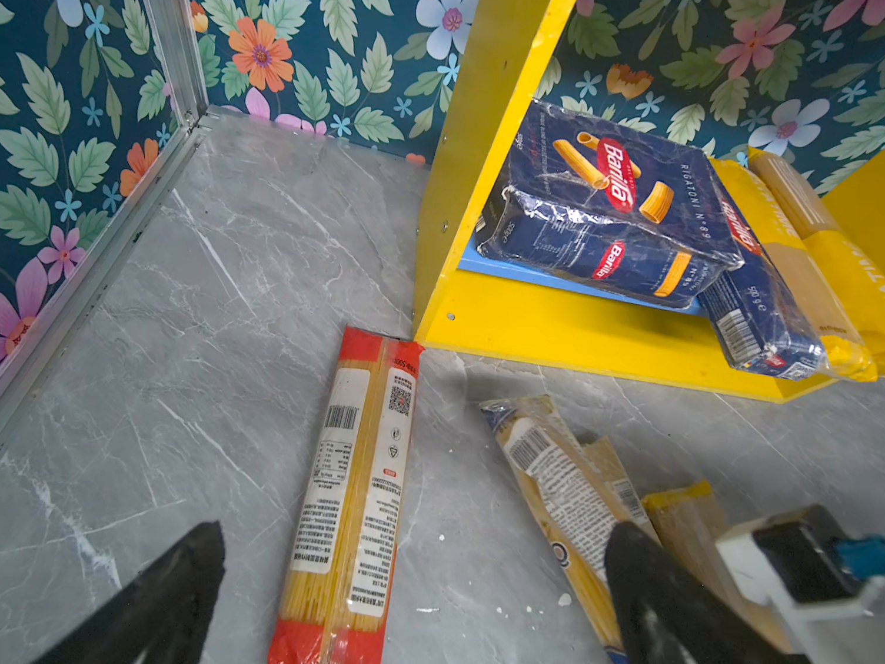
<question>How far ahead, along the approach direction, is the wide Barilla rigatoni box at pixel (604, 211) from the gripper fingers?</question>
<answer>About 242 millimetres</answer>
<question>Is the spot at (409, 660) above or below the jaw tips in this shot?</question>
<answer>Below</answer>
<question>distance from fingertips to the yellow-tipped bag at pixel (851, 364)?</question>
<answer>About 442 millimetres</answer>
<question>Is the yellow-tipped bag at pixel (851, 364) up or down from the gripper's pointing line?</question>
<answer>Down</answer>
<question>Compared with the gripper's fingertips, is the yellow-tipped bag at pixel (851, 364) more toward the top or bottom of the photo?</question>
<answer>Top</answer>
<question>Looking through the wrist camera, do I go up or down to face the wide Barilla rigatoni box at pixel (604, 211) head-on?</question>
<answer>Up</answer>
